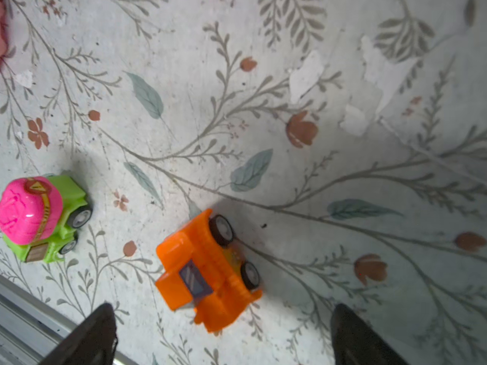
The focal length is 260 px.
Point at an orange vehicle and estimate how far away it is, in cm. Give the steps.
Location: (210, 278)
Edge pixels: (178, 231), (233, 321)
Span in the image = sqrt((233 - 178)^2 + (321 - 231)^2) = 105 px
Real span ≈ 3.9 cm
Depth = focal length * real span / span in the image = 260 * 3.9 / 105 = 9.7 cm
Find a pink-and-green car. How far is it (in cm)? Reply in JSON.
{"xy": [45, 208], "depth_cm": 12.4}
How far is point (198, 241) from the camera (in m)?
0.102
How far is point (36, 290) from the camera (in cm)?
18.4
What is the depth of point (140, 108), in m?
0.125
